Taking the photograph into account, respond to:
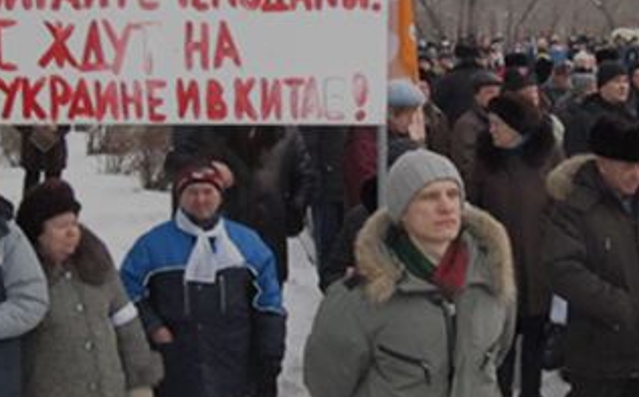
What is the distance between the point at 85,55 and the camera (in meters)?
4.83

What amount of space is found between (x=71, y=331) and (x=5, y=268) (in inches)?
14.4

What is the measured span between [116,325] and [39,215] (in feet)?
1.65

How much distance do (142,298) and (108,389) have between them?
1.52 ft

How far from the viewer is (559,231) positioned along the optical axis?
17.0 ft

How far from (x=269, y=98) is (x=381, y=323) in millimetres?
1426

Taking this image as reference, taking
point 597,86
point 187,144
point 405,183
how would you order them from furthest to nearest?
1. point 597,86
2. point 187,144
3. point 405,183

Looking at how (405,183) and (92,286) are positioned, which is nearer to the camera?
(405,183)

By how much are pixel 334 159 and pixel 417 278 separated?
4.35 m

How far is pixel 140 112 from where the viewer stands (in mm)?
4854

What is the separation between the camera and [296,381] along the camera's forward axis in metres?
7.23

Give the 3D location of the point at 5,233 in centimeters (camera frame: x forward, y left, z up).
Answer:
(467, 111, -13)

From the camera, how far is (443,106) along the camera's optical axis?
1145cm

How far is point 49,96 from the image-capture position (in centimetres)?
481

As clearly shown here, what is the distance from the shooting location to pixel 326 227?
8.14m

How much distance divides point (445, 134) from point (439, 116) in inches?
12.5

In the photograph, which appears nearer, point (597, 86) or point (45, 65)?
point (45, 65)

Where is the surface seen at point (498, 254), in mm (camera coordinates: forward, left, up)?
(3829, -534, -166)

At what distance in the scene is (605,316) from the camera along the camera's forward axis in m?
5.08

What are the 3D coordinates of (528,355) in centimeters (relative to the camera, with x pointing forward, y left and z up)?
(704, -115, -86)

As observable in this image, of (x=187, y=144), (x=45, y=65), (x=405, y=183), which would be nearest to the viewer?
(x=405, y=183)

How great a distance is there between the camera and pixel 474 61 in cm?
1212

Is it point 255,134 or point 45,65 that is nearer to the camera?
point 45,65
